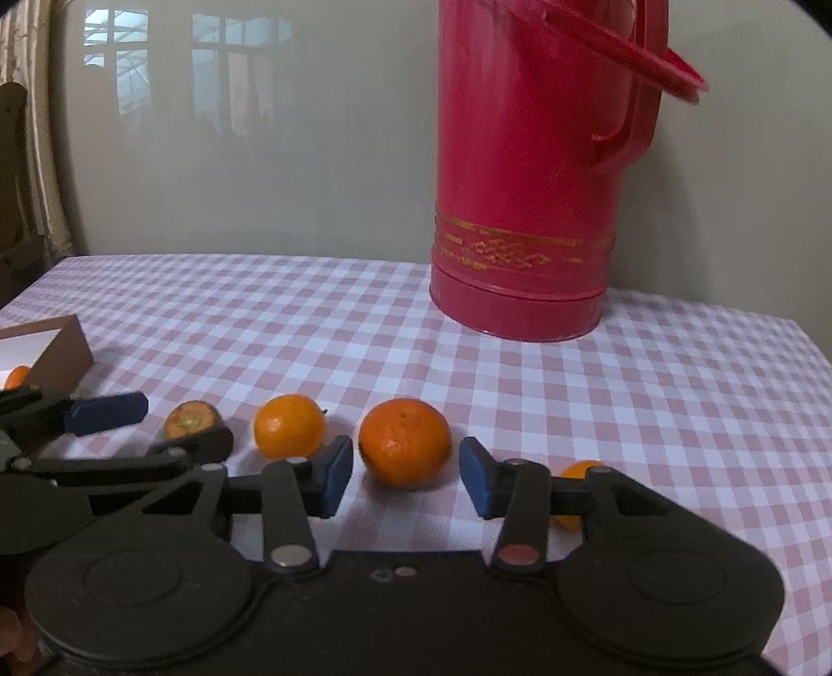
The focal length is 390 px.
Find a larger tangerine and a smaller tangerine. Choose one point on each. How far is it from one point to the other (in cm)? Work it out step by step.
Larger tangerine: pixel (404, 441), depth ~ 15.3 cm
Smaller tangerine: pixel (289, 426), depth ~ 16.9 cm
Gap across the image ~ 5.3 cm
Depth gap = 16.9 - 15.3 = 1.6 cm
Total distance = sqrt(gap across the image**2 + depth gap**2) = sqrt(5.3**2 + 1.6**2) = 5.5 cm
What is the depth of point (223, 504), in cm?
7.4
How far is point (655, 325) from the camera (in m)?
0.290
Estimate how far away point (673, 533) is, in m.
0.054
